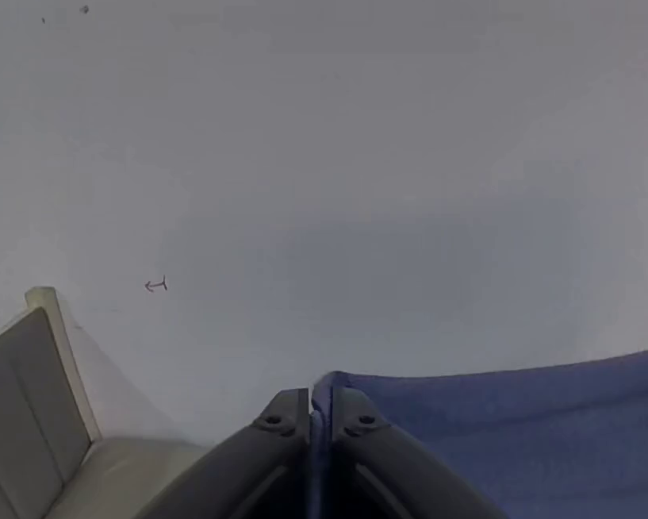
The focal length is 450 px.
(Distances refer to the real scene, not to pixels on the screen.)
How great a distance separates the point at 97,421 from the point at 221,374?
1.285ft

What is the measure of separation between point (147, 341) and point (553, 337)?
83.3cm

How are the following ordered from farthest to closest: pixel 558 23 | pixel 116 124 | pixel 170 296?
pixel 170 296
pixel 116 124
pixel 558 23

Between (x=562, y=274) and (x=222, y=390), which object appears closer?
(x=562, y=274)

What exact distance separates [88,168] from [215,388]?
0.518 m

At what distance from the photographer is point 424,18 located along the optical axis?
2.127 feet

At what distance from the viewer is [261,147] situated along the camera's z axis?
2.434 ft

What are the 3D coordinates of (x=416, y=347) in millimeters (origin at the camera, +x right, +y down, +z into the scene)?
(179, 172, 857)

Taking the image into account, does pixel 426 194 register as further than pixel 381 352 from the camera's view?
No

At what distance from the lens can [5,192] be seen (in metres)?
0.803

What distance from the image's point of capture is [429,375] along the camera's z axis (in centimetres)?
87.7

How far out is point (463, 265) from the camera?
0.794 meters

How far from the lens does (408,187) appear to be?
75.1cm

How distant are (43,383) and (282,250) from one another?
57.9cm

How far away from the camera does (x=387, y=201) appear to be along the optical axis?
0.761 metres

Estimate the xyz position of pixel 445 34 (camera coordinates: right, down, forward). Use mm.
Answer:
(201, -363, 655)

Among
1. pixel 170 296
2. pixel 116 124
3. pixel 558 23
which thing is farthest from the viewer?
pixel 170 296

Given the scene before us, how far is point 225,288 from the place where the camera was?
33.11 inches

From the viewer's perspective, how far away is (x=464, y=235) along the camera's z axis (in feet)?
2.538

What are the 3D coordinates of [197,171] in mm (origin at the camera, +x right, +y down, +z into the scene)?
(-224, -153, 764)

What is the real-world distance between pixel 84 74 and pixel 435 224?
70.3cm

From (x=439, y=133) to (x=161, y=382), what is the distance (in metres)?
0.764

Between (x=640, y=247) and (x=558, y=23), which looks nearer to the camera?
(x=558, y=23)
